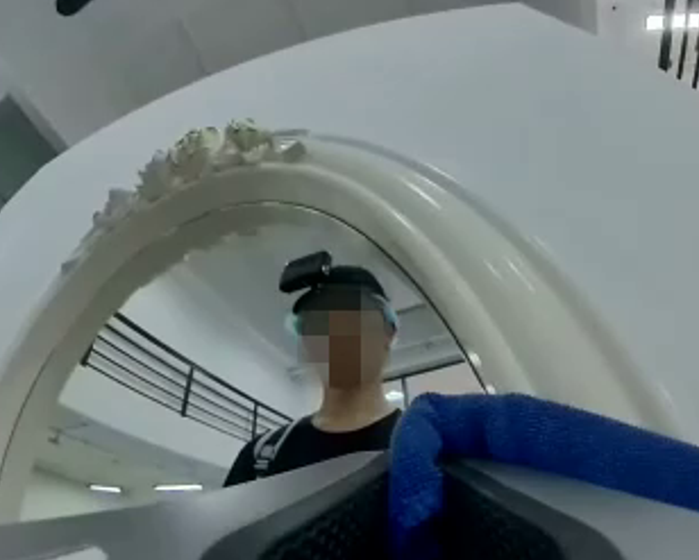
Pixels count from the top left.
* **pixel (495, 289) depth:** 0.12 metres
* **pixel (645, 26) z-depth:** 2.39 metres
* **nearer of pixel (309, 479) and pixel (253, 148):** pixel (309, 479)
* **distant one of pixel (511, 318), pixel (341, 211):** pixel (341, 211)
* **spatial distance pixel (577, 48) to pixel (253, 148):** 0.39 metres
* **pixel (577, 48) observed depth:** 0.31 metres
